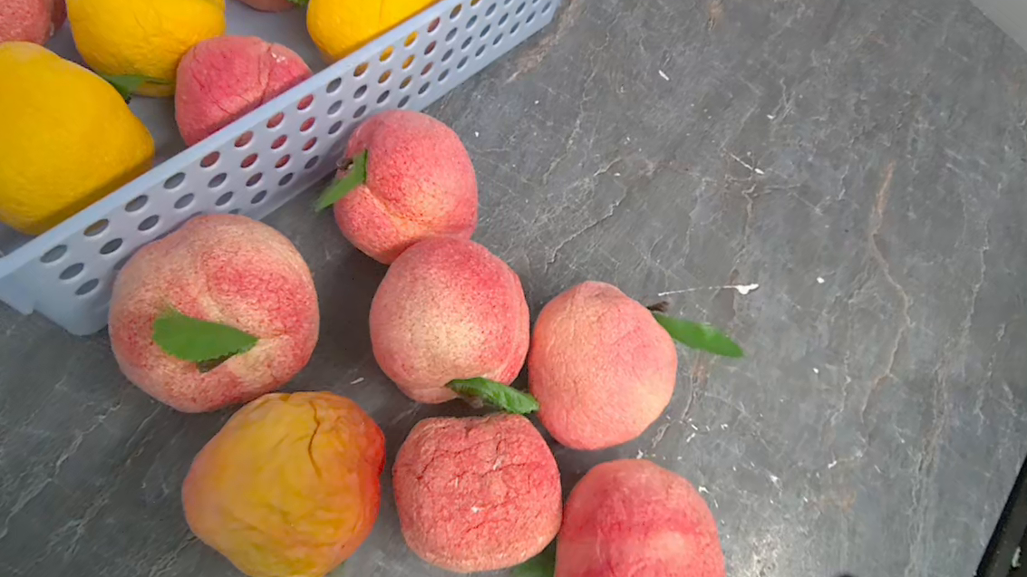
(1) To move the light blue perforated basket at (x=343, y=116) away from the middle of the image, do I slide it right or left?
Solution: left
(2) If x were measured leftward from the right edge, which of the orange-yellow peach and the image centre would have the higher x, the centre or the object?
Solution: the object
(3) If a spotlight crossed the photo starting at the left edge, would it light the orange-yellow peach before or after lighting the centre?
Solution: before
